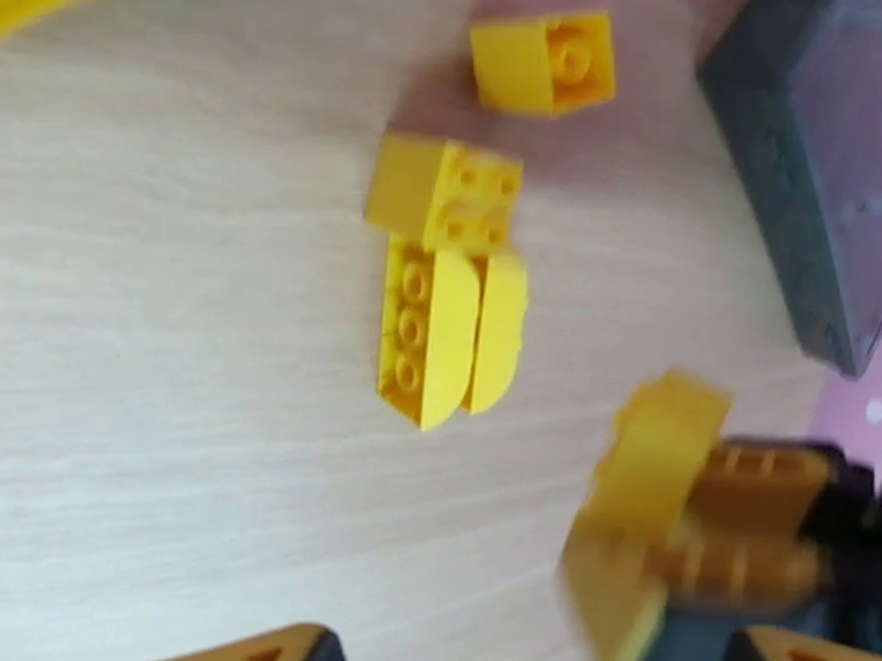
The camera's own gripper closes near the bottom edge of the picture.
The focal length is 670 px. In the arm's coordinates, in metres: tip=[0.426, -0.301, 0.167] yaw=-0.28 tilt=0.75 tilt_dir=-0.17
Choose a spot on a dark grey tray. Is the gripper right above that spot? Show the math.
Dark grey tray: pixel (825, 144)
Going straight down, the gripper lands at: (203, 345)
Gap right in the image ~ 0.289 m
Gap up in the image ~ 0.050 m
Image right, in the arm's axes = (cos(yaw), sin(yaw)) = (cos(-0.28), sin(-0.28)) = (0.961, -0.276)
Image up, in the arm's axes = (-sin(yaw), cos(yaw)) = (0.276, 0.961)
Move = gap right * image right + gap up * image up = 0.289 * (0.961, -0.276) + 0.050 * (0.276, 0.961) = (0.292, -0.032) m
New position = tip + move = (0.426, -0.301) + (0.292, -0.032) = (0.718, -0.333) m
Length of the move = sqrt(0.292**2 + (-0.032)**2) = 0.294 m
Lined up (within 0.02 m)? 0.294 >= 0.02, so no
